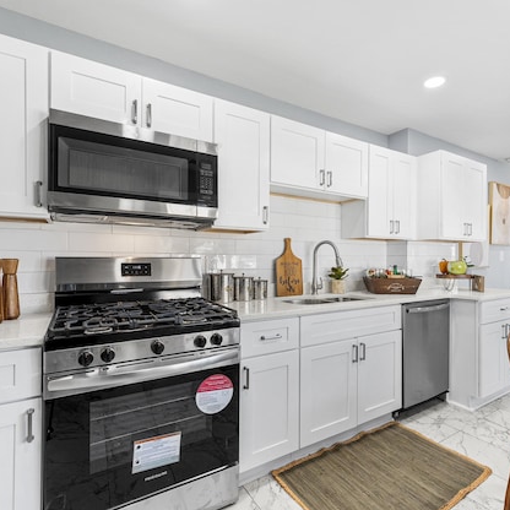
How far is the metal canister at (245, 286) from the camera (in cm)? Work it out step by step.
Edge pixels: (243, 275), (243, 301)
Actual size ≈ 18.3 cm
Size in pixels = 301 - 275 = 26 px
Focal length ≈ 340 px
Distance from the camera = focal length × actual size / size in pixels = 340 × 18.3 / 26 = 239.3 cm
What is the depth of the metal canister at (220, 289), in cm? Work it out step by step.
Edge pixels: (222, 272), (222, 302)
Actual size ≈ 20.9 cm
Size in pixels = 302 - 272 = 30 px
Distance from the camera = focal length × actual size / size in pixels = 340 × 20.9 / 30 = 236.9 cm
